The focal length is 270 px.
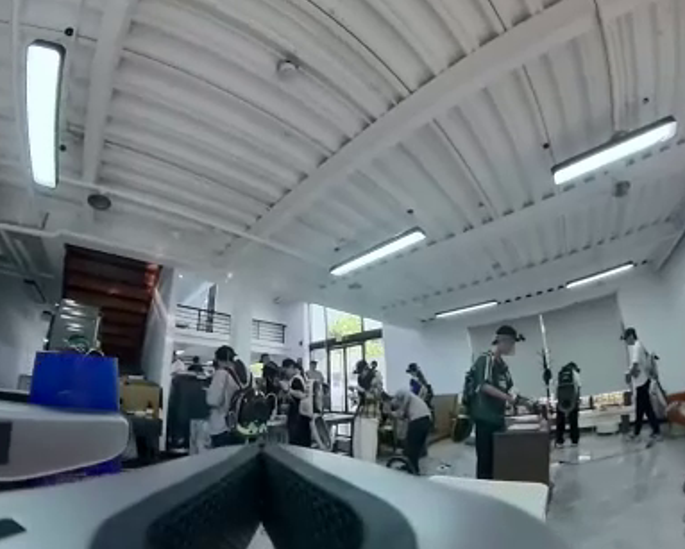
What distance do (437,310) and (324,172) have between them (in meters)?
4.054

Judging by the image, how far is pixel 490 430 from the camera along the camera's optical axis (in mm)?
2341

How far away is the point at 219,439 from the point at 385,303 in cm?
420.5

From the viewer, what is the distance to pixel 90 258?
2504mm

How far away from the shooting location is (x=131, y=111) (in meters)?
1.375

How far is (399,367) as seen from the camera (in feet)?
20.361

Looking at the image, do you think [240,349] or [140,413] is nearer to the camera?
[140,413]

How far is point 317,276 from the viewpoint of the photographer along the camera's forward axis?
4338 mm

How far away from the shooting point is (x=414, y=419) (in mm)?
3402

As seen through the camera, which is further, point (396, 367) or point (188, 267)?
point (396, 367)

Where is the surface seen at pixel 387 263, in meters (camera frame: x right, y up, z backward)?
(0.643, 0.156, -4.001)

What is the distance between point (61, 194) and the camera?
5.667 feet

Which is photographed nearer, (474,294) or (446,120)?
(446,120)

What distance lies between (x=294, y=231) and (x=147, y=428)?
2.714 metres

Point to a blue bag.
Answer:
[74, 378]

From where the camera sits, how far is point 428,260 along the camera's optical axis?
365.4 cm

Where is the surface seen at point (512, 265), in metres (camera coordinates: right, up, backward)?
(2.766, 0.190, -4.314)

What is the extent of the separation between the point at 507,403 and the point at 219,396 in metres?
2.721
